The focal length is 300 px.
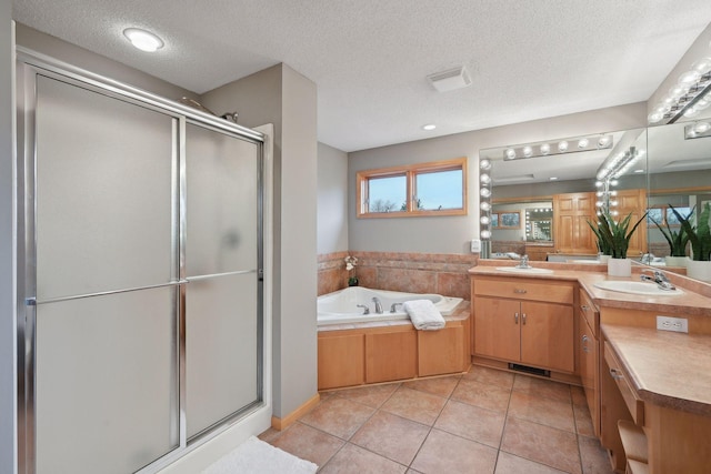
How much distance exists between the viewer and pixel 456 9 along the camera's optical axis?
1.49m

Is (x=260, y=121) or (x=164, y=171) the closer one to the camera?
(x=164, y=171)

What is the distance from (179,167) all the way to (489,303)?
263 cm

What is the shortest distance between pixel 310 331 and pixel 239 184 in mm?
1134

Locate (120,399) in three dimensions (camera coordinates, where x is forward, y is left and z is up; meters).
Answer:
(1.34, 1.04, -0.72)

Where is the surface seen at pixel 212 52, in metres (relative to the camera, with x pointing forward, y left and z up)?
(1.86, 0.88, 1.14)

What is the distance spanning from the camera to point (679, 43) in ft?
5.72

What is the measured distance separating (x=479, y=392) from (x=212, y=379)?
197cm

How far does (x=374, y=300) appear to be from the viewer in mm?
3457

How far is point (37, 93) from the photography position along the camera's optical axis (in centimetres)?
109

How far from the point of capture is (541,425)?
1.97 meters

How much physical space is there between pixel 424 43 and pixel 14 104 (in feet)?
6.09

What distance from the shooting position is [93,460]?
4.14 feet

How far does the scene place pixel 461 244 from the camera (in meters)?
3.37

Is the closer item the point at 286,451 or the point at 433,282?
the point at 286,451

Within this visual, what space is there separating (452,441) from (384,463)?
46cm

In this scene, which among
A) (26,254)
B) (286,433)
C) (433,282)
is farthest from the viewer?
(433,282)

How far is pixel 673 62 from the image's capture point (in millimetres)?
1928

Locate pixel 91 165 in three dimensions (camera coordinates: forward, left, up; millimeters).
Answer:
(1247, 1090, 294)

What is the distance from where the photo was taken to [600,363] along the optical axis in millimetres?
1652

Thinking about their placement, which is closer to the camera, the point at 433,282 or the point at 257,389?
the point at 257,389

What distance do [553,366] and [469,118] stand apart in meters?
2.32

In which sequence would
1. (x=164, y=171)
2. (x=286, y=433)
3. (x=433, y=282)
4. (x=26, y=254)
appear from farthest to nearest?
(x=433, y=282), (x=286, y=433), (x=164, y=171), (x=26, y=254)
